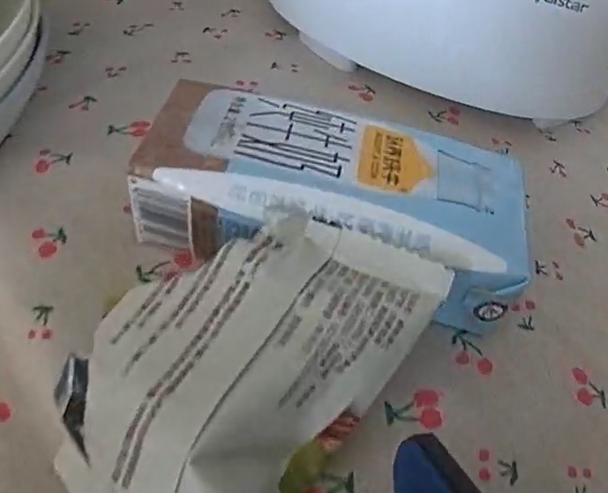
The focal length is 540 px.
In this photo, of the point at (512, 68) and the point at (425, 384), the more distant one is the point at (512, 68).
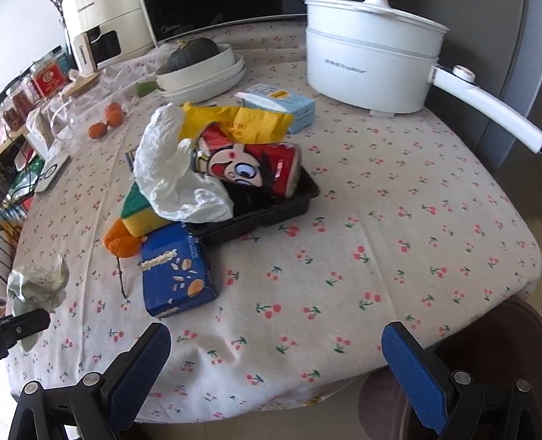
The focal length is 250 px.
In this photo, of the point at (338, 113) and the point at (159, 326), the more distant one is the point at (338, 113).
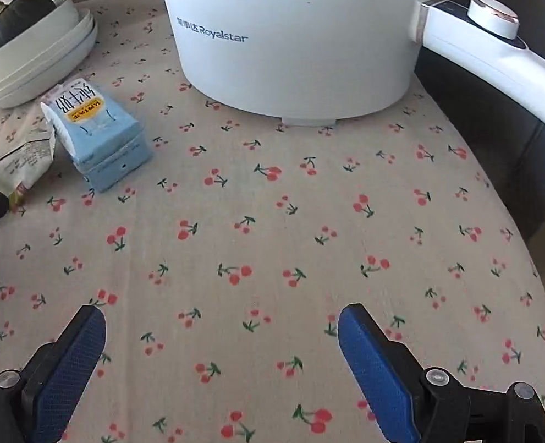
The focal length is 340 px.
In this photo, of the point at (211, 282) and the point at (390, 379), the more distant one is the point at (211, 282).
